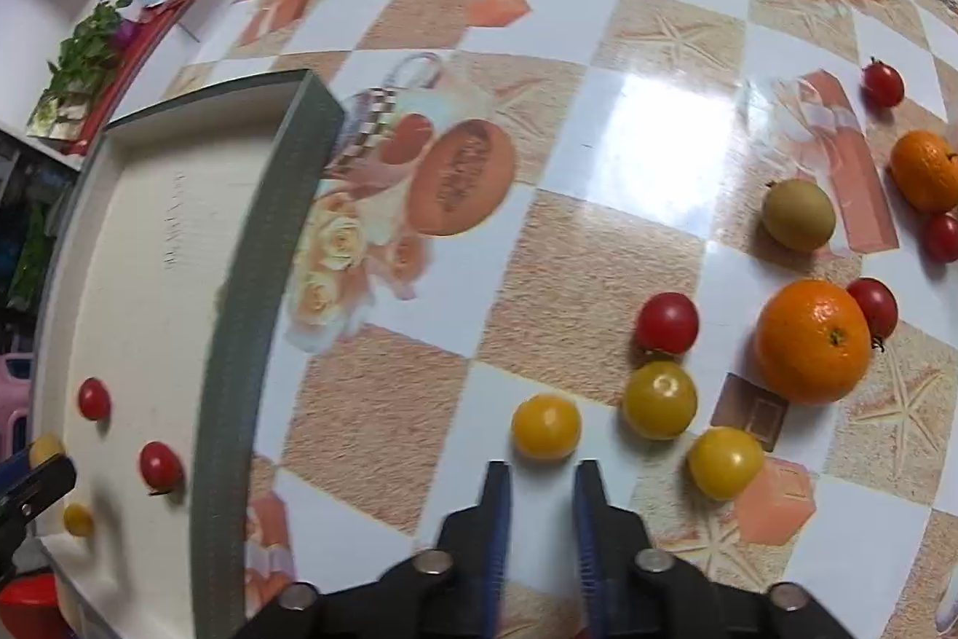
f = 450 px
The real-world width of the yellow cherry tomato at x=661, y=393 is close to 0.02 m.
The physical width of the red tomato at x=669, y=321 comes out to 0.02 m.
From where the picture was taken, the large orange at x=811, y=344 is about 0.11 m away.
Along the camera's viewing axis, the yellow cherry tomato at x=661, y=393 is 0.12 m out.
